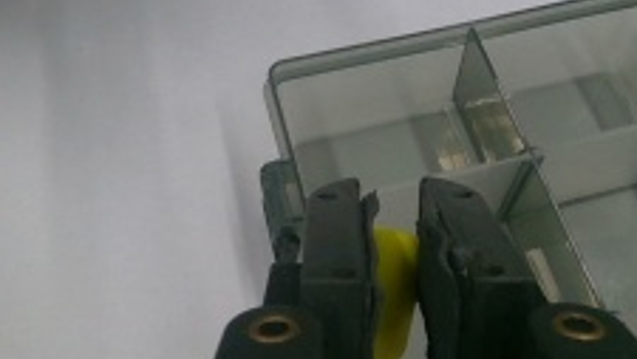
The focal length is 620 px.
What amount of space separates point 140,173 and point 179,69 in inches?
1.84

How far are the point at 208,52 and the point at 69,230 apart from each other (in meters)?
0.085

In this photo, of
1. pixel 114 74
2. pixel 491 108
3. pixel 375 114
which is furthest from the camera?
pixel 114 74

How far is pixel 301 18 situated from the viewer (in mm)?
249

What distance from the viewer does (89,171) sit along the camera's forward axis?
0.717 feet

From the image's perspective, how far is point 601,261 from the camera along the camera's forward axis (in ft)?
0.634

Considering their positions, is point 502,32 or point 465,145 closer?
point 502,32

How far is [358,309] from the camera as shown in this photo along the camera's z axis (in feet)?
0.252

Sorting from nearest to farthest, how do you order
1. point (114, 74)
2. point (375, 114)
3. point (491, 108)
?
point (491, 108)
point (375, 114)
point (114, 74)

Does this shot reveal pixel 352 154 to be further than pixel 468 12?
No

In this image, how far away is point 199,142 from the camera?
22.2 cm

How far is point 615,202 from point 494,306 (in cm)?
15.0

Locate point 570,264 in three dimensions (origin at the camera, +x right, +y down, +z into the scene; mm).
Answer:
(66, 22, 158)

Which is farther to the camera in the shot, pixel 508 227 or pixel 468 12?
pixel 468 12

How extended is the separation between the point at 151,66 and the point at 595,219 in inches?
6.73

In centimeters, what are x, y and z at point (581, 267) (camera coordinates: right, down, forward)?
(6.6, 2.2, 15.2)

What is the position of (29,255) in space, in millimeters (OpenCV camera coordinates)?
(-94, 25, 204)

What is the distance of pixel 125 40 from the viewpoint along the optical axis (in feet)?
0.810

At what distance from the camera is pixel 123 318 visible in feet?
0.631

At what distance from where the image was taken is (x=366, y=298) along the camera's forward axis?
7.7 centimetres

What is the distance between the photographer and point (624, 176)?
19.6cm
